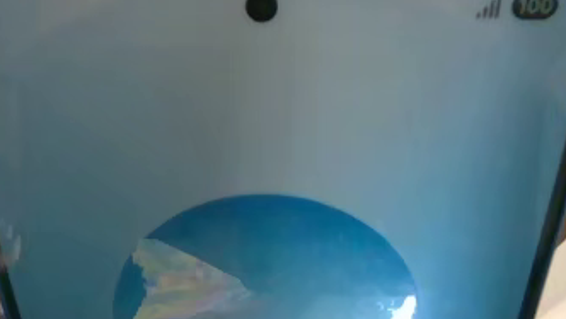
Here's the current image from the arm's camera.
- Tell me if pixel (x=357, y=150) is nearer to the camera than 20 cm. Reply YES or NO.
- YES
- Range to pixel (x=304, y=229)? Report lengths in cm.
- Roughly 7.3 cm from the viewpoint.
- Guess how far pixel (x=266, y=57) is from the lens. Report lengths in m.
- Maybe 0.064 m.
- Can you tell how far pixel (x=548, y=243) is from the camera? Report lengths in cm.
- Its depth is about 7.3 cm.
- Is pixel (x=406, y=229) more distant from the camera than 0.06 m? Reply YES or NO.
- YES
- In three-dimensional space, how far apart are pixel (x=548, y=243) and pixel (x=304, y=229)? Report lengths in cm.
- Around 3.3 cm.
